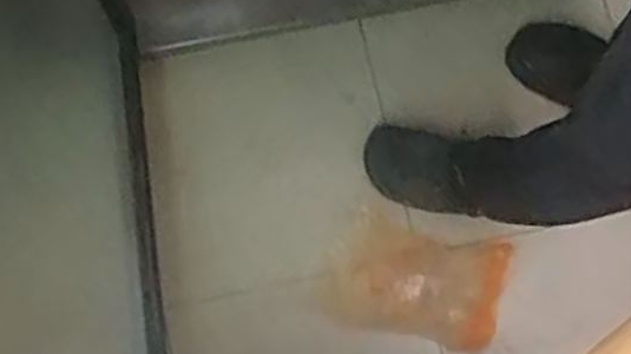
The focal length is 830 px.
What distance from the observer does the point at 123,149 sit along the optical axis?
114.4 centimetres

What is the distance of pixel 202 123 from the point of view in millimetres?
1202

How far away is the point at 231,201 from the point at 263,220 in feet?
0.179

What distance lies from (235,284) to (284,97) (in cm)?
28.9

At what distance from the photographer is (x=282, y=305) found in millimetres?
1202

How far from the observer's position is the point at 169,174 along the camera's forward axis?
1.185m

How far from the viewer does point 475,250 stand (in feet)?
4.071

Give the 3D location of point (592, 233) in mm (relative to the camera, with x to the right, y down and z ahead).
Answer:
(386, 78, 1180)

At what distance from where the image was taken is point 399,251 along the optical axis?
1.240m

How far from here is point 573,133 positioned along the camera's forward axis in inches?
47.41

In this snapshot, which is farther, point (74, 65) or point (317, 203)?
point (317, 203)

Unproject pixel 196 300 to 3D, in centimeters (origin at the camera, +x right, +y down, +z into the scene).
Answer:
(-16.8, 17.4, 117.7)

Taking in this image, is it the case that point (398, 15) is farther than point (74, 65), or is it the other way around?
point (398, 15)

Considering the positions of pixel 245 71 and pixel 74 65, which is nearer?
pixel 74 65

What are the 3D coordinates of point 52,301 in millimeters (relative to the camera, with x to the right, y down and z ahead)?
(-358, 169, 1127)

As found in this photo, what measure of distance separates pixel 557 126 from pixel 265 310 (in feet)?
1.619

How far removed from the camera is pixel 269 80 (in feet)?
4.046

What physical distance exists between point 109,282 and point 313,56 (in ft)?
1.466

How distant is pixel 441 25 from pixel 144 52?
0.441m

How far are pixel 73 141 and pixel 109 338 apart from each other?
279mm

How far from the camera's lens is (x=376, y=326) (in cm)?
121.1
